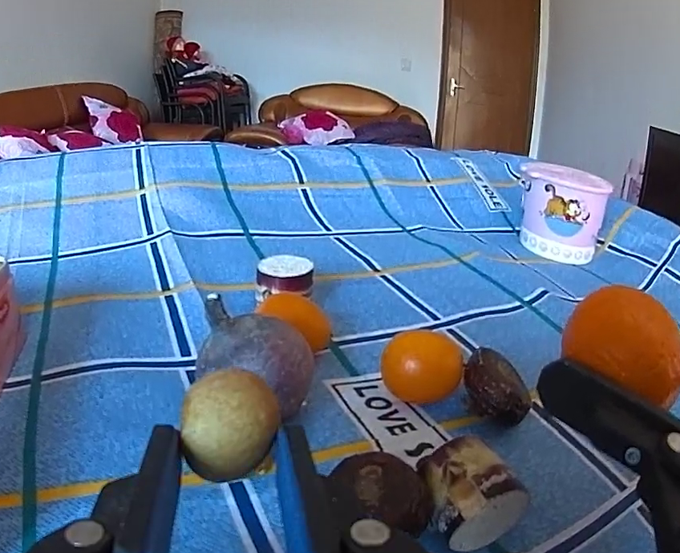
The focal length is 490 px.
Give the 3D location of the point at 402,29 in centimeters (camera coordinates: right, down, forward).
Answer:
(65.2, -216.1, 393.8)

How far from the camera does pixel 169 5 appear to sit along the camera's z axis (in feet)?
13.065

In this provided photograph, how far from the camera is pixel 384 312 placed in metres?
0.308

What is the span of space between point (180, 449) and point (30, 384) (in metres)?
0.143

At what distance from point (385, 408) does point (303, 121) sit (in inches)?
137.66

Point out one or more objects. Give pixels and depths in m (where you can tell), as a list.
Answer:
- blue checked tablecloth (114,216): 0.380 m
- short round jar (286,274): 0.280 m
- pink cartoon-printed tub (563,212): 0.446 m
- small tangerine (300,316)
- dark wrinkled fruit (382,490): 0.144 m
- purplish passion fruit (262,358)

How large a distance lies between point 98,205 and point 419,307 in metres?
0.281

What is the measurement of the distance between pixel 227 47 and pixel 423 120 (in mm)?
1876

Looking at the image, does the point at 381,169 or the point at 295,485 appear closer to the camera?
the point at 295,485

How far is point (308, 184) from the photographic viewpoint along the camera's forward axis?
1.582 feet

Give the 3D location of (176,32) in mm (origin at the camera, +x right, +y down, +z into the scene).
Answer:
(-1416, -2342, 4044)

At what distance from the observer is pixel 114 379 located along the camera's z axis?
0.208 metres

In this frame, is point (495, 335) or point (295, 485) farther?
point (495, 335)

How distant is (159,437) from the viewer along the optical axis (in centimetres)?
10.0

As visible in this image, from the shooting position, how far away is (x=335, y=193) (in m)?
0.488

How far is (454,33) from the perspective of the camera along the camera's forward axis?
3935 millimetres

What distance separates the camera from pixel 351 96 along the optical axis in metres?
3.829

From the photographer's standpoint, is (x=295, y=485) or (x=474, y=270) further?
(x=474, y=270)
